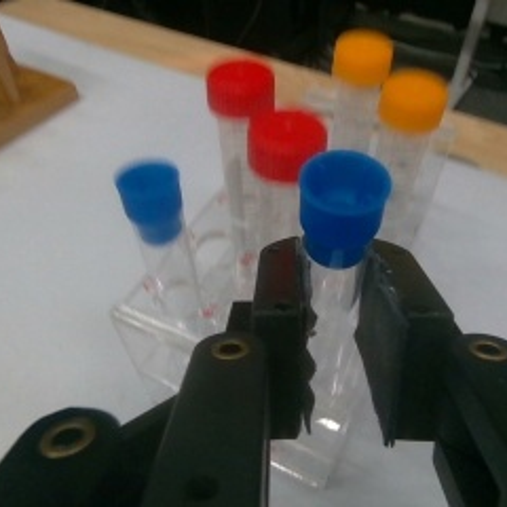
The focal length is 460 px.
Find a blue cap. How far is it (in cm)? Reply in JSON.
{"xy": [345, 178], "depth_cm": 7.4}
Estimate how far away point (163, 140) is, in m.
0.327
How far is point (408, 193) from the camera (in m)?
0.171
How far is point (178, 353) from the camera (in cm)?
14.7
